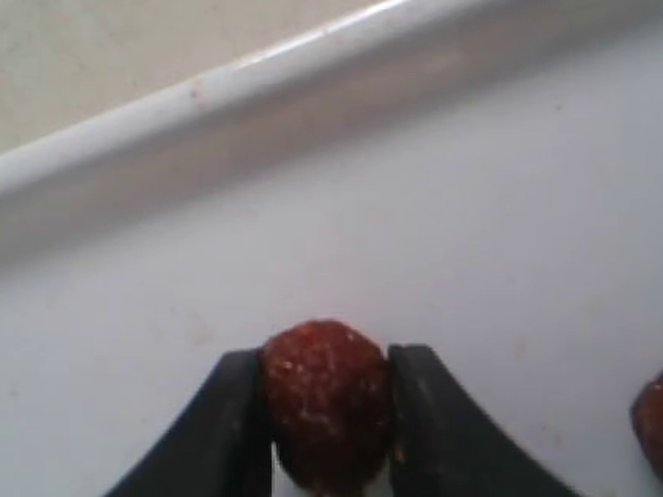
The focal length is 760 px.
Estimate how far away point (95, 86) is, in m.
0.142
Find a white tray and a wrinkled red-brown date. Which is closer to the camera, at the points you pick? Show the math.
White tray: at (538, 166), depth: about 12.8 cm
Wrinkled red-brown date: at (326, 382), depth: about 10.6 cm
Depths: 10.6 < 12.8
Closer to the camera: wrinkled red-brown date
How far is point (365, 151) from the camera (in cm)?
13.2
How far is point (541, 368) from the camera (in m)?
0.129
